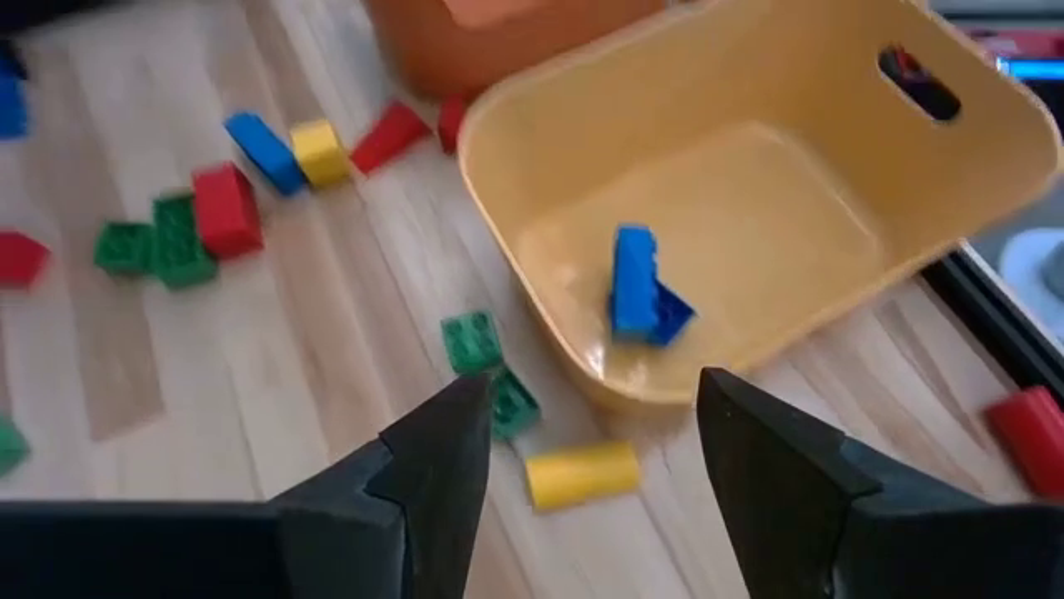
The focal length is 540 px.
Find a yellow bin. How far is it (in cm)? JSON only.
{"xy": [725, 130], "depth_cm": 40.6}
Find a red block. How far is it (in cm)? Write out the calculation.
Location: (226, 210)
Endpoints: (213, 167), (237, 255)
Span in pixels = √((237 - 213)² + (255 - 167)²) = 91 px
Physical span ≈ 6.5 cm
Distance from the camera = focal length · physical span / span in pixels = 540 · 6.5 / 91 = 38.6 cm
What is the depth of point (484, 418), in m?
0.097
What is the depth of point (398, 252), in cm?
38.3
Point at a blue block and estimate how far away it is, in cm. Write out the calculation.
Location: (268, 152)
Endpoints: (235, 115), (300, 188)
Span in pixels = √((300 - 235)² + (188 - 115)²) = 98 px
Physical span ≈ 7.1 cm
Distance from the camera = focal length · physical span / span in pixels = 540 · 7.1 / 98 = 39.1 cm
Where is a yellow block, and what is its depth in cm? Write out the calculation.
Location: (589, 473)
Endpoints: (529, 485), (636, 464)
Span in pixels = √((636 - 529)² + (485 - 464)²) = 109 px
Physical span ≈ 6.1 cm
Distance from the camera = focal length · physical span / span in pixels = 540 · 6.1 / 109 = 30.2 cm
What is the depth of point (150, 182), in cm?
41.2
